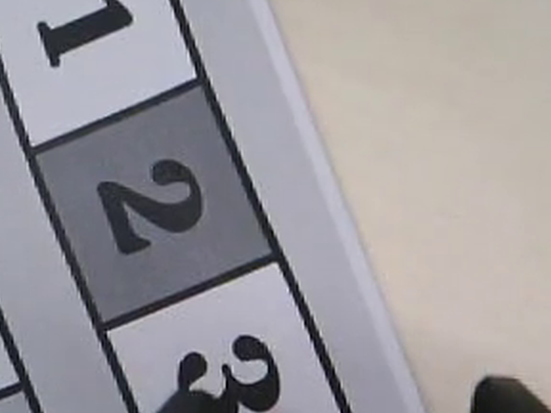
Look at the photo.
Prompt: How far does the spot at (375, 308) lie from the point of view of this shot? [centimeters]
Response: 21.0 centimeters

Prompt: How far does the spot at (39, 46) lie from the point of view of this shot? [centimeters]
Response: 23.2 centimeters

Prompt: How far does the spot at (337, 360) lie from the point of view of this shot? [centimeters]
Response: 21.0 centimeters

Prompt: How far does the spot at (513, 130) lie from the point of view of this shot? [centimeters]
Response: 21.1 centimeters

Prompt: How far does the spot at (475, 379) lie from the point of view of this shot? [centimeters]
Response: 20.5 centimeters

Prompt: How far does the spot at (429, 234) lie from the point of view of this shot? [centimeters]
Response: 21.1 centimeters

